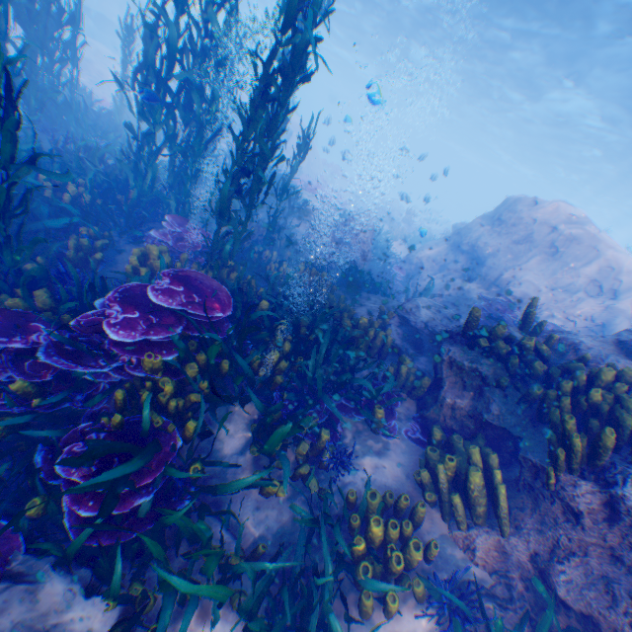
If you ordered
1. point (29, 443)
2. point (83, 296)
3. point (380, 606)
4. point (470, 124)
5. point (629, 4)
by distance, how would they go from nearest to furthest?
point (380, 606) → point (29, 443) → point (83, 296) → point (629, 4) → point (470, 124)

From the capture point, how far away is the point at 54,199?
593cm

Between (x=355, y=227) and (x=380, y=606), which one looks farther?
(x=355, y=227)

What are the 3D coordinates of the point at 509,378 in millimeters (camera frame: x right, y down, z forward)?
(2828, 919, 4629)

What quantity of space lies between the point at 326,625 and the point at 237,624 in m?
0.85

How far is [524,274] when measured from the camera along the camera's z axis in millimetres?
11648

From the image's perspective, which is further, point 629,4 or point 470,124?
point 470,124

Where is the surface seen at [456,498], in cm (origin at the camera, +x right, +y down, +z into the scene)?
(165, 214, 371)

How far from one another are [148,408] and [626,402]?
5.18 m

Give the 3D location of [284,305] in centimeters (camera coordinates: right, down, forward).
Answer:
(-57, -19, 582)

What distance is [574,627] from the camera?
308 cm

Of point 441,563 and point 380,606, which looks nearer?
point 380,606

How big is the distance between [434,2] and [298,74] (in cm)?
2182

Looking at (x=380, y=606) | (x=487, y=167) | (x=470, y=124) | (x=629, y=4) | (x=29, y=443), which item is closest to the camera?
(x=380, y=606)

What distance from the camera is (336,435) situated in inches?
188

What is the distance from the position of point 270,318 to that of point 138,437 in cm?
264

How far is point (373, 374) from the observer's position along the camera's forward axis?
17.8 ft

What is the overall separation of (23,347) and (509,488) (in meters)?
6.02

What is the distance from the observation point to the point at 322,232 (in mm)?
12117

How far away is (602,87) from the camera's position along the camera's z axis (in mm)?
18188

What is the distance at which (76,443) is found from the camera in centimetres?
312

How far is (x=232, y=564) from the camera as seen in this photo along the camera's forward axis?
3.04 meters

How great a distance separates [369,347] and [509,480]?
10.1 ft
